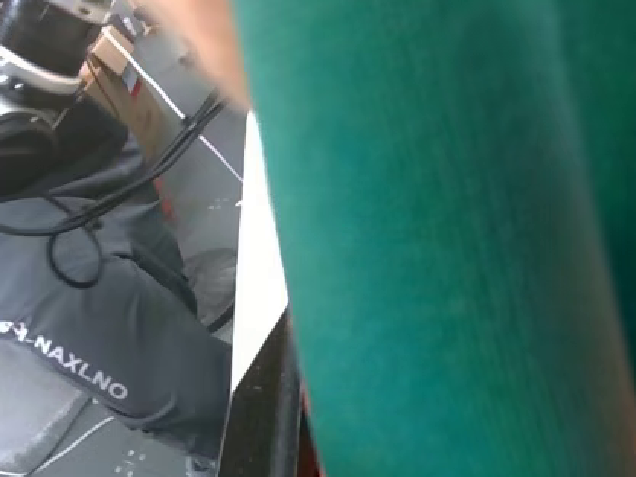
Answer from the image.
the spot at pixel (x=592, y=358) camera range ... 6 centimetres.
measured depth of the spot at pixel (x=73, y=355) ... 66 centimetres.
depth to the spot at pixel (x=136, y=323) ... 69 centimetres.
